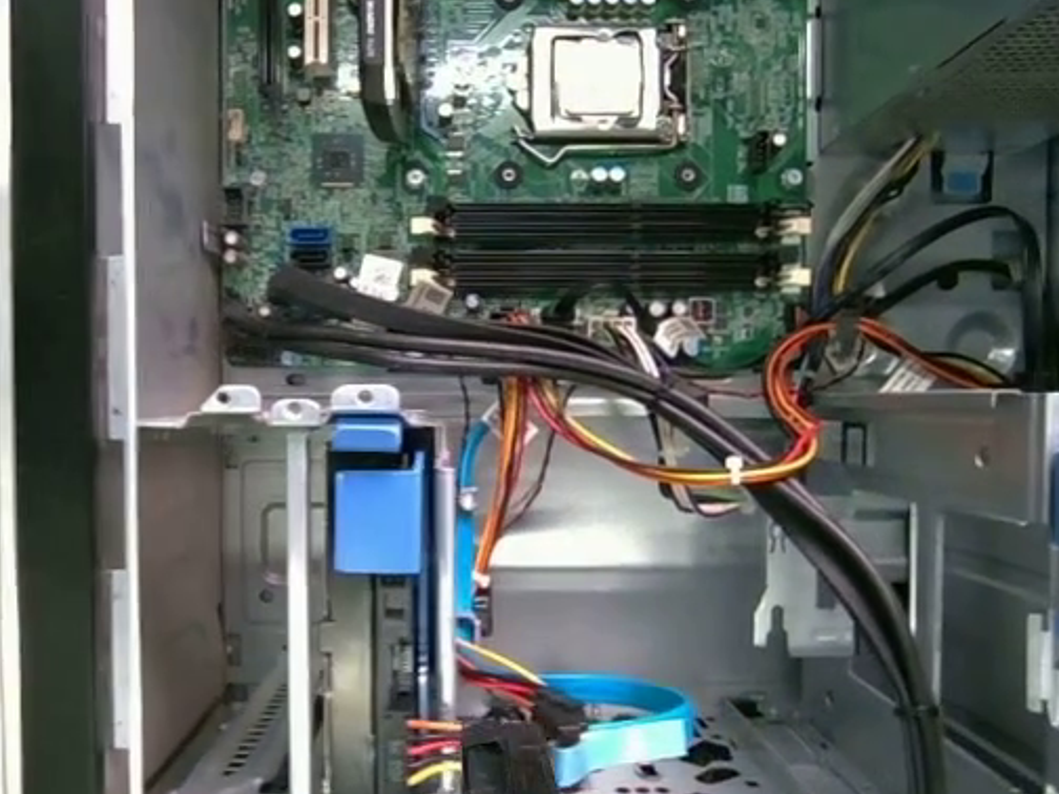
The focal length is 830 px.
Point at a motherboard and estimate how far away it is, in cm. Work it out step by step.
Position in the image: (492, 114)
Edges: (225, 140), (807, 140)
Apparent size = 807 - 225 = 582 px
Physical size ≈ 24.2 cm
Distance from the camera = focal length × physical size / apparent size = 830 × 24.2 / 582 = 34.5 cm
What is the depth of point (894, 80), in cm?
29.2
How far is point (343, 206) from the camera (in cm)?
34.7
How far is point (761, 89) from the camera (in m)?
0.345
